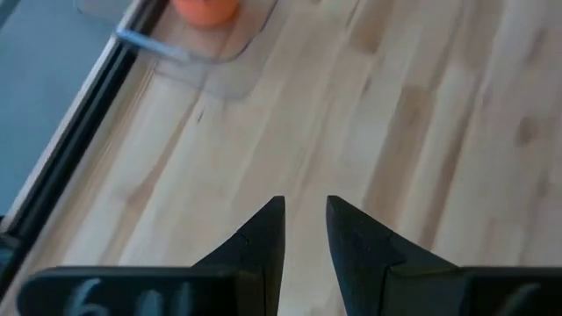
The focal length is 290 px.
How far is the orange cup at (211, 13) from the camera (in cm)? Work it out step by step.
True size ~ 6.7 cm
Endpoints: (179, 13), (234, 13)
Size in pixels = 234 - 179 = 55 px
Depth = focal length * true size / size in pixels = 290 * 6.7 / 55 = 35.3 cm
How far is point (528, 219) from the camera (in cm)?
31.3
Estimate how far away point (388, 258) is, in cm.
6.2
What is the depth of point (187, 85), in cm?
34.9
